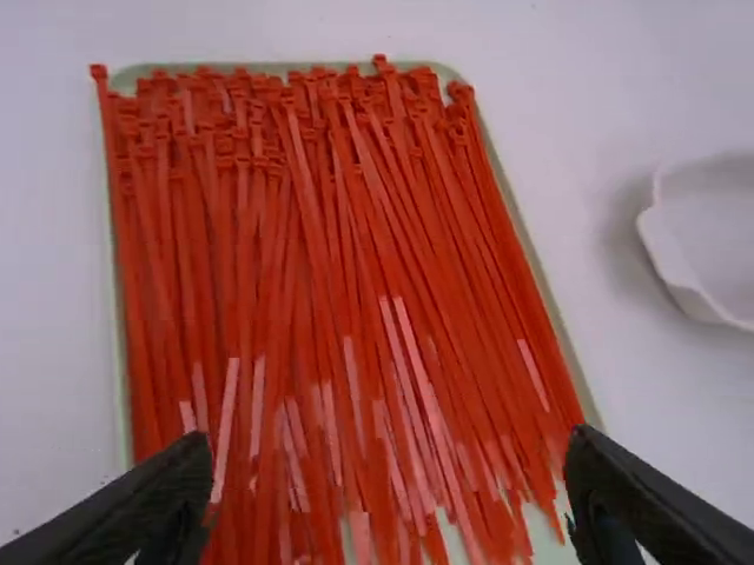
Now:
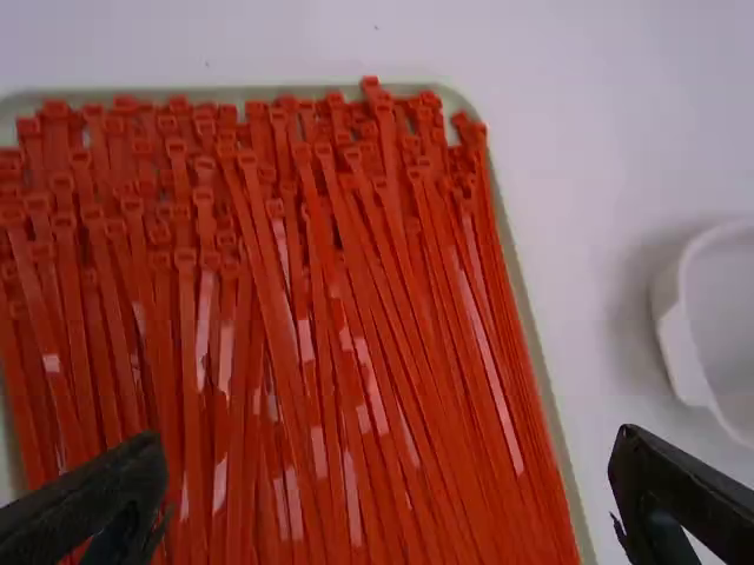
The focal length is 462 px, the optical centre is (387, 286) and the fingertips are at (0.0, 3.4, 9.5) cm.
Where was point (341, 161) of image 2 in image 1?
[357, 106]
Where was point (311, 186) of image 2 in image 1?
[335, 121]
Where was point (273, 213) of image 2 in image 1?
[307, 136]
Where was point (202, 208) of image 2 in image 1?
[255, 131]
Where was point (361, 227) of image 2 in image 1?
[374, 149]
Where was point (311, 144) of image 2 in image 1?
[335, 96]
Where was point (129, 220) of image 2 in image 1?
[204, 137]
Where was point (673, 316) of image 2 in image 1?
[650, 214]
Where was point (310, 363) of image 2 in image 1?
[335, 239]
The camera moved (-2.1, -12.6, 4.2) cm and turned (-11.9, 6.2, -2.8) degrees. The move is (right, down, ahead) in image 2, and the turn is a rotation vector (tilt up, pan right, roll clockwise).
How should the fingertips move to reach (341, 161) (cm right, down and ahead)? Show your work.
In image 1: (357, 106)
Lens distortion: small
With the camera's turn undone = (357, 106) rotated by (11.9, -6.2, 2.8) degrees = (312, -22)
Shift in y = -22 - 161 = -183 px
Pixels from centre = -22 - 286 = -308 px
Depth = (focal length × move down - pixels from centre × move ahead) / shift = (462 × (-12.6) - (-308) × 4.2) / (-183) = (-5821.2 - (-1293.6)) / (-183) = -4527.6 / (-183) = 24.7 cm
Right of the camera = (x - centre x) × depth / focal length = (341 - 387) × 24.7 / 462 = -2.5 cm
Down from the camera = (y - centre y) × depth / focal length = (161 - 286) × 24.7 / 462 = -6.7 cm
From the fingertips = (right, down, depth) - fingertips = (-2.5, -6.7, 24.7) - (0.0, 3.4, 9.5) = (-2.5, -10.1, 15.2) cm
Between the fingers? no
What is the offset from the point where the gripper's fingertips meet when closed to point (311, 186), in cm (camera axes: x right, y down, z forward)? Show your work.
In image 1: (335, 121)
Lens distortion: small
With the camera's turn undone = (335, 121) rotated by (11.9, -6.2, 2.8) degrees = (287, -6)
Shift in y = -6 - 186 = -192 px
Pixels from centre = -6 - 286 = -292 px
Depth = (focal length × move down - pixels from centre × move ahead) / shift = (462 × (-12.6) - (-292) × 4.2) / (-192) = (-5821.2 - (-1226.4)) / (-192) = -4594.8 / (-192) = 23.9 cm
Right of the camera = (x - centre x) × depth / focal length = (311 - 387) × 23.9 / 462 = -3.9 cm
Down from the camera = (y - centre y) × depth / focal length = (186 - 286) × 23.9 / 462 = -5.2 cm
From the fingertips = (right, down, depth) - fingertips = (-3.9, -5.2, 23.9) - (0.0, 3.4, 9.5) = (-3.9, -8.6, 14.4) cm
Between the fingers? no
